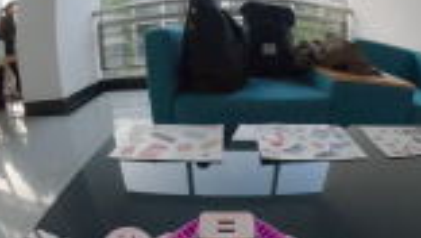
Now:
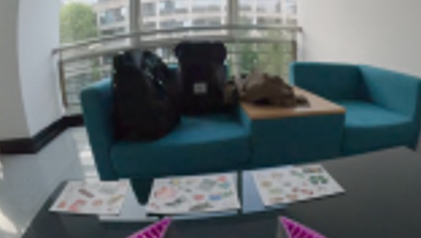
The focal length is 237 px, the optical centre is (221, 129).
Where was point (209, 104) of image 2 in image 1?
[279, 66]
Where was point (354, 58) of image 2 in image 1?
[406, 43]
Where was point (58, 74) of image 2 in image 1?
[97, 37]
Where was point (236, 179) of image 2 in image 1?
[345, 132]
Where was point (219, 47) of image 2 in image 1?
[287, 12]
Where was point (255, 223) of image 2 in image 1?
[388, 172]
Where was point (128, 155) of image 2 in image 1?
[196, 108]
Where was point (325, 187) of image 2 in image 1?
out of view
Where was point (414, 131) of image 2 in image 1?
out of view
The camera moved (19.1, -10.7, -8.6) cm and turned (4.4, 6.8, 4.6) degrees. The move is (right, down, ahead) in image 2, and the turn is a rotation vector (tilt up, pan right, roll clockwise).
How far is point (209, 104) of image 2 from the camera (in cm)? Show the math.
In image 1: (279, 66)
Lens distortion: small
With the camera's turn undone = (279, 66) rotated by (-4.4, -6.8, -4.6) degrees = (245, 83)
Shift in x = 245 - 209 = 36 px
Pixels from centre = 245 - 221 = 24 px
Depth = (focal length × move right - pixels from centre × move ahead) / shift = (237 × 19.1 - 24 × (-8.6)) / 36 = (4526.7 - (-206.4)) / 36 = 4733.1 / 36 = 131.5 cm
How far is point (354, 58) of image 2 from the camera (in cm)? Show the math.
In image 1: (406, 43)
Lens distortion: too large to triangulate
Depth ≈ 171.7 cm
